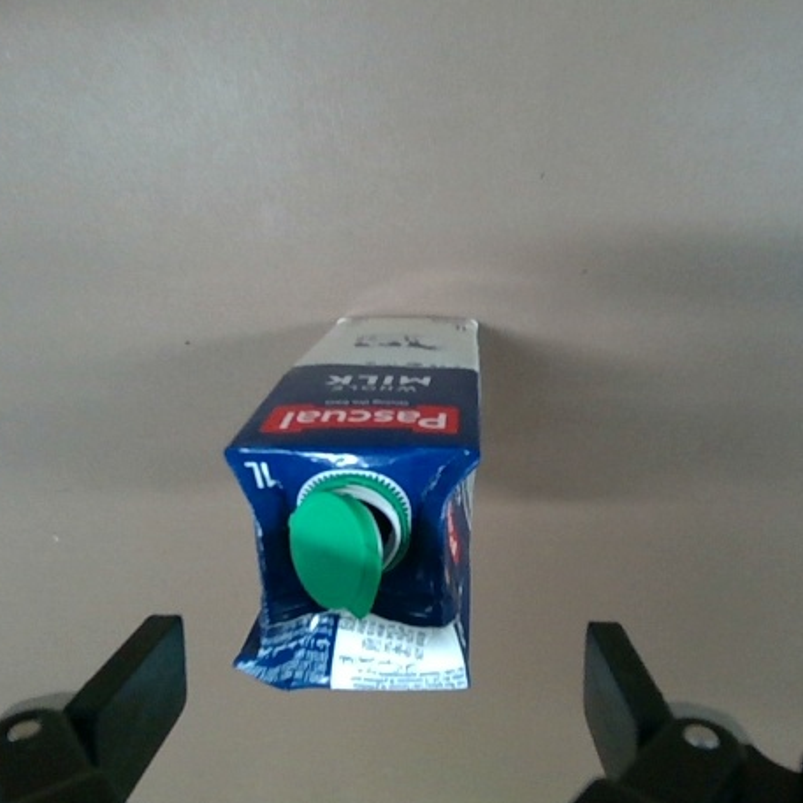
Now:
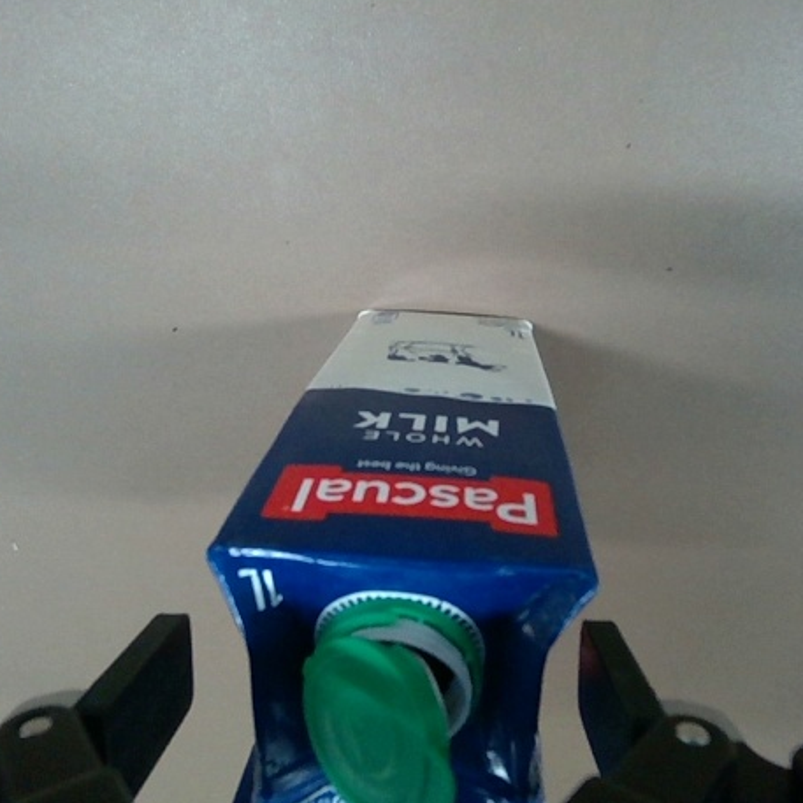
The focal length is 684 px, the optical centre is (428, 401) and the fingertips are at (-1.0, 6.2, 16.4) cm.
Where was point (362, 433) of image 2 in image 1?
[331, 387]
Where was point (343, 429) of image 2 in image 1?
[317, 385]
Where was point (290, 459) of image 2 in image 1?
[280, 402]
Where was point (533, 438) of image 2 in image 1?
[454, 385]
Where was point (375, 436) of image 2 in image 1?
[339, 388]
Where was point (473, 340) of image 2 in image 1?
[423, 331]
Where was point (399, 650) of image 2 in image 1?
[351, 500]
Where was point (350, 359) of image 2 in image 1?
[326, 347]
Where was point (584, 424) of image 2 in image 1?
[527, 402]
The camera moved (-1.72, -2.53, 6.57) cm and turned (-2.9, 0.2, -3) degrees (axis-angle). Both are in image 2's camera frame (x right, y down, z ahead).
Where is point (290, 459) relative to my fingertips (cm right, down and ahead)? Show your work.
Same point in image 1: (280, 402)
Lens distortion: small
Without the rotation = (280, 402) rotated by (2.9, -0.2, 3) degrees = (278, 360)
Parallax in y = 360 − 459 = -99 px
Pixels from centre = 360 − 401 = -41 px
Depth = (focal length × move down − pixels from centre × move ahead) ÷ parallax = (684 × (-2.53) − (-41) × 6.57) ÷ (-99) = (-1730.52 − (-269.37)) ÷ (-99) = -1461.15 ÷ (-99) = 14.8 cm
Right of the camera = (x − centre x) × depth ÷ focal length = (290 − 428) × 14.8 ÷ 684 = -3.0 cm
Down from the camera = (y − centre y) × depth ÷ focal length = (459 − 401) × 14.8 ÷ 684 = 1.3 cm
From the fingertips = (right, down, depth) − fingertips = (-3.0, 1.3, 14.8) − (-1.0, 6.2, 16.4) = (-2.0, -4.9, -1.6) cm
Is that point where the fingertips would close? no
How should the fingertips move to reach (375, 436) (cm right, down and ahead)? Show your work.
Same point in image 1: (339, 388)
Lens distortion: small
Without the rotation = (339, 388) rotated by (2.9, -0.2, 3) degrees = (338, 349)
Parallax in y = 349 − 436 = -87 px
Pixels from centre = 349 − 401 = -52 px
Depth = (focal length × move down − pixels from centre × move ahead) ÷ parallax = (684 × (-2.53) − (-52) × 6.57) ÷ (-87) = (-1730.52 − (-341.64)) ÷ (-87) = -1388.88 ÷ (-87) = 16.0 cm
Right of the camera = (x − centre x) × depth ÷ focal length = (375 − 428) × 16.0 ÷ 684 = -1.2 cm
Down from the camera = (y − centre y) × depth ÷ focal length = (436 − 401) × 16.0 ÷ 684 = 0.8 cm
From the fingertips = (right, down, depth) − fingertips = (-1.2, 0.8, 16.0) − (-1.0, 6.2, 16.4) = (-0.2, -5.4, -0.4) cm
Is that point where the fingertips would close? no
